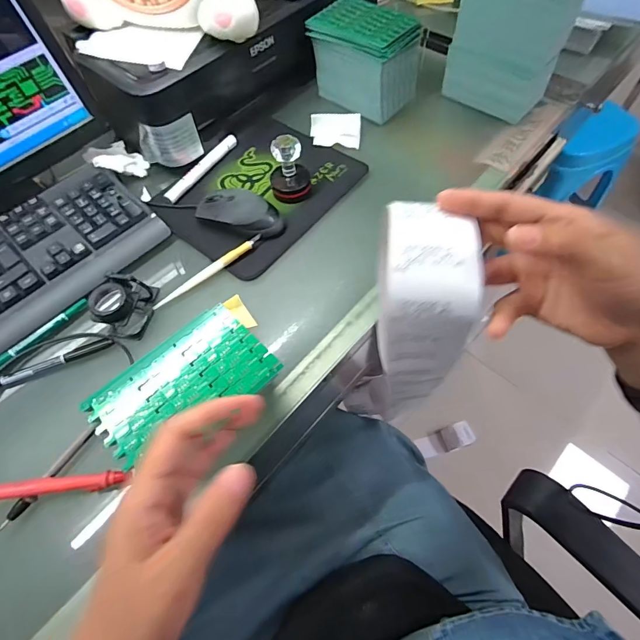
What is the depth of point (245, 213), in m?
0.466
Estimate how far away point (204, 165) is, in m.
0.541
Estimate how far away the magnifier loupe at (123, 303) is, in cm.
41.8
